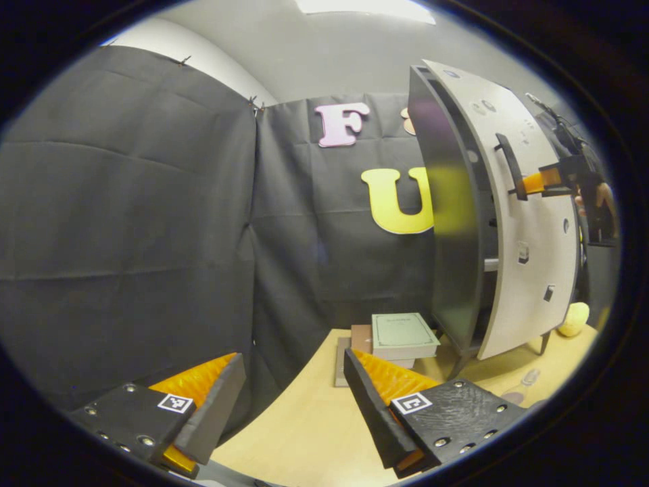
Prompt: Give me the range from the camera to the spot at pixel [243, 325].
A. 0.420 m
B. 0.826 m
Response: B.

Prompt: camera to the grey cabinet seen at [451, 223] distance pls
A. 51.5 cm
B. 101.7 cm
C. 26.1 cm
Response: A.

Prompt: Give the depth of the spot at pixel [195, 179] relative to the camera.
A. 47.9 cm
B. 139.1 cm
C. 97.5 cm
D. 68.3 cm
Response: D.

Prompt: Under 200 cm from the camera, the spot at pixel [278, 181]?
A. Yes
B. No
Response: A.

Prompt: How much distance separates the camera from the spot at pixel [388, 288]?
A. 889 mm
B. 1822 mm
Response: A.

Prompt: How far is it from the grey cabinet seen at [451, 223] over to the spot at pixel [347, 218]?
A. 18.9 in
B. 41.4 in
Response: A.

